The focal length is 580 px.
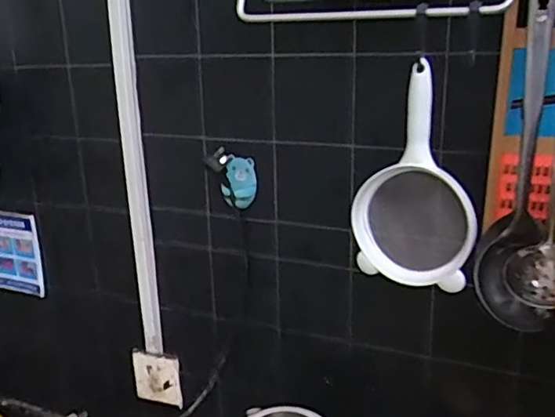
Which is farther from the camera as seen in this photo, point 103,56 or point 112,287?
point 112,287

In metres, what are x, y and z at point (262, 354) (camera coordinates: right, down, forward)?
(-0.023, 0.222, 0.883)

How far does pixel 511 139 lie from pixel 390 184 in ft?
0.45

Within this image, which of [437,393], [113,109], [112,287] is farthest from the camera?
[112,287]

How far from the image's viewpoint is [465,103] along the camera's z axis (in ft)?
2.15

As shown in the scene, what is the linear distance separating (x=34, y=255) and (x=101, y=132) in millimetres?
298

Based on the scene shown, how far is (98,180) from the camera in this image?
36.43 inches

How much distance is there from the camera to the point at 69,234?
39.07 inches

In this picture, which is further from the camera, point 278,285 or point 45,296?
point 45,296

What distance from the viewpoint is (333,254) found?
0.79 meters

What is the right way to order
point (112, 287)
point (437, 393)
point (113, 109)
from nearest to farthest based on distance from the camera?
1. point (437, 393)
2. point (113, 109)
3. point (112, 287)

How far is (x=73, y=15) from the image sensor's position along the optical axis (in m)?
0.86

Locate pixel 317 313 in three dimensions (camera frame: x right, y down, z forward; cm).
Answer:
(5.7, 15.2, 83.7)

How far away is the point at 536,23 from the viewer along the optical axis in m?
0.51

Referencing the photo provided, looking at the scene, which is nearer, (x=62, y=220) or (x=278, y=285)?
(x=278, y=285)

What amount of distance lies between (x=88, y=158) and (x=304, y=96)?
0.39 m

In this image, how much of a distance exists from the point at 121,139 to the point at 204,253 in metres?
0.21

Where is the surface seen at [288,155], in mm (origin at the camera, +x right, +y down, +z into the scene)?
(15, -71, 780)

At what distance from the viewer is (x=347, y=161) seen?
29.32 inches

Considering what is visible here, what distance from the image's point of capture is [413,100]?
553 mm

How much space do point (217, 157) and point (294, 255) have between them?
173 millimetres

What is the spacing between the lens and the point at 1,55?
0.93 meters

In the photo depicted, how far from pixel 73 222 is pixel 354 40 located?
0.57m
